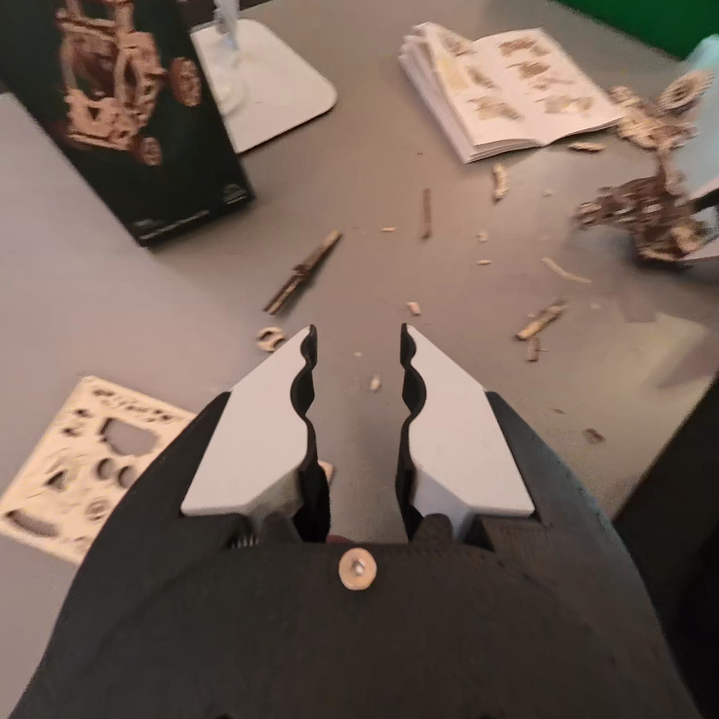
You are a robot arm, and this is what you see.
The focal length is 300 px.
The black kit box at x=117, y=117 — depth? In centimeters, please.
16.7cm
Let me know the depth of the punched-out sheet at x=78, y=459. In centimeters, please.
17.6cm
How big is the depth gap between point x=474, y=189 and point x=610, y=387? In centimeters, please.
5.5cm
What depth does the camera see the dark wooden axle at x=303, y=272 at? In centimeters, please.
21.7cm
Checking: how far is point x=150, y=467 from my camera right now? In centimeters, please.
7.0cm
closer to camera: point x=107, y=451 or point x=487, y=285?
Point x=107, y=451
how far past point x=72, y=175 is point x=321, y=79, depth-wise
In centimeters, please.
5.5cm
